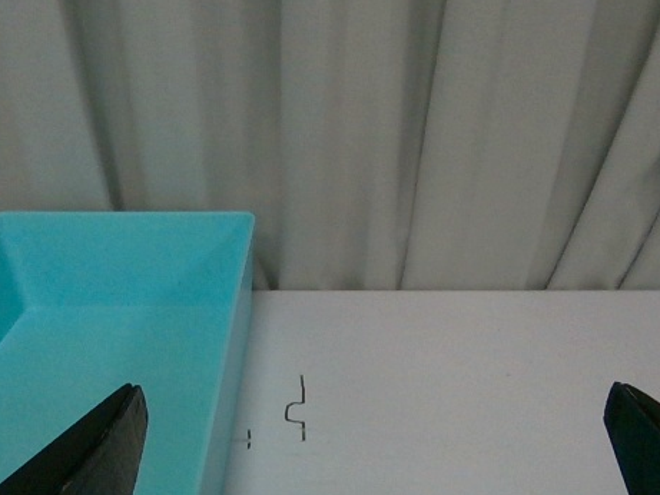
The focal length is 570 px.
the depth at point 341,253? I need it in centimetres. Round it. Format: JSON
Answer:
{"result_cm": 52}
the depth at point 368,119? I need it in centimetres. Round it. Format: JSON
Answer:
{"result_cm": 45}
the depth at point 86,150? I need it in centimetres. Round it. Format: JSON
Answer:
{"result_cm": 45}
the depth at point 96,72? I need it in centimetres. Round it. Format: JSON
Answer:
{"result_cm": 44}
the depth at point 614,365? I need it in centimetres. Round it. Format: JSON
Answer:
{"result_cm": 51}
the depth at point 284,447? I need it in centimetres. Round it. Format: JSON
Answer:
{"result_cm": 41}
